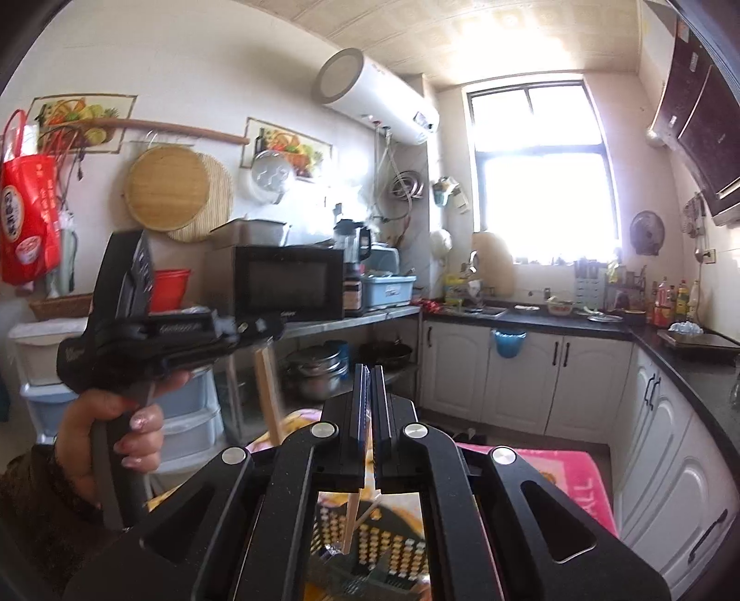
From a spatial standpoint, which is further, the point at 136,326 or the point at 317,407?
the point at 317,407

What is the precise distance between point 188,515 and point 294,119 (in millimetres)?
1695

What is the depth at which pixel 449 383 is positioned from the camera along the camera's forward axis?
5.282ft

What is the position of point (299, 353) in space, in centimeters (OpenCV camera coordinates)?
(-30.2, 21.9, 123.3)

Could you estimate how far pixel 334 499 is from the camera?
0.428 meters

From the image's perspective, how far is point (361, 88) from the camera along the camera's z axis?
120.7cm

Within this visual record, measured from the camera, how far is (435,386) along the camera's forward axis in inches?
66.00

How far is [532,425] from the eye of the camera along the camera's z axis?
4.224 ft

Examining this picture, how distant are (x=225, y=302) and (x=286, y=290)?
0.718 ft

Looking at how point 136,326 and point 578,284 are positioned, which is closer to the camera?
point 136,326

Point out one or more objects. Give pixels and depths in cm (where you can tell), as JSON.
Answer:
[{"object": "chopsticks", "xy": [269, 397], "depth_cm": 20.3}, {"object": "microwave", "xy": [287, 282], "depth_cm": 91.6}, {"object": "black mesh utensil basket", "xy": [388, 550]}, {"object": "dark counter", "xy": [531, 318], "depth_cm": 138.8}]

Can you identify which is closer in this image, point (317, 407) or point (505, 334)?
point (317, 407)

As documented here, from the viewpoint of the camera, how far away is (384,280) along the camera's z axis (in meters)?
1.462

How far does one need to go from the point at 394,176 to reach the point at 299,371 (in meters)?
1.463

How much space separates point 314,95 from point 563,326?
1891 mm

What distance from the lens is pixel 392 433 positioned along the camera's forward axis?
8.2 centimetres

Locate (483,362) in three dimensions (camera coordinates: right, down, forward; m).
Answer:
(0.646, 0.324, 1.464)

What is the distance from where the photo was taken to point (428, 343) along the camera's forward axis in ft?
5.538
